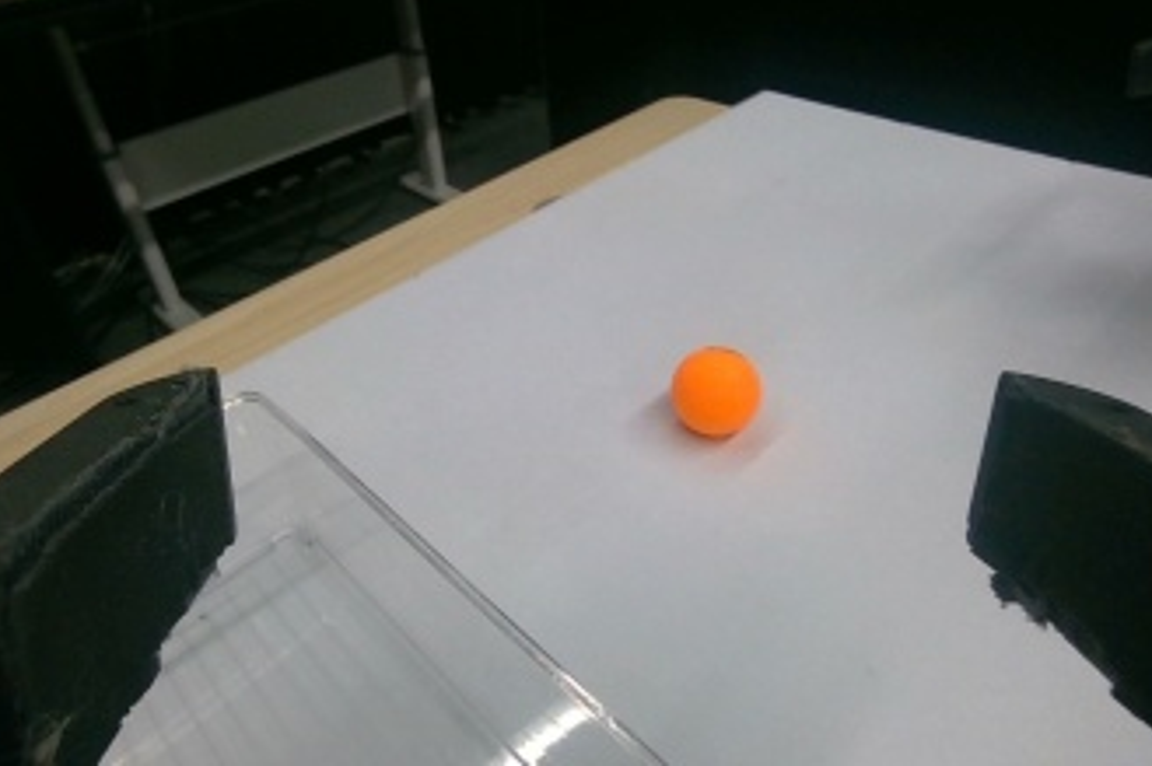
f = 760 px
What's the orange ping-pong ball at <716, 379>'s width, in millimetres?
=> Approximately 38 mm.
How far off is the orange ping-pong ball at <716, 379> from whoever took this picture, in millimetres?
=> Approximately 336 mm.
